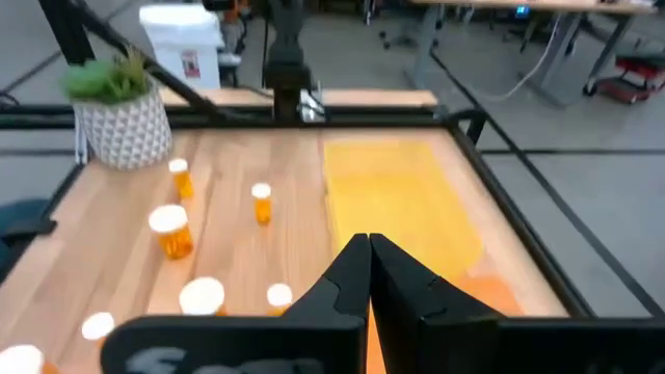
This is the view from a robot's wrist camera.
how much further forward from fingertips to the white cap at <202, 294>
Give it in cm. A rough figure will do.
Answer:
about 20 cm
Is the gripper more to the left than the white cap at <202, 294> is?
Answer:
no
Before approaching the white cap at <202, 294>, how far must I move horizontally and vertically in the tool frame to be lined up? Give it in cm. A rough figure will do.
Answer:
15 cm left, then 17 cm down
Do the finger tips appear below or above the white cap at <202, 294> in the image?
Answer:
above
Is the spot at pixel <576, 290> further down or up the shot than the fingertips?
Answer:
down
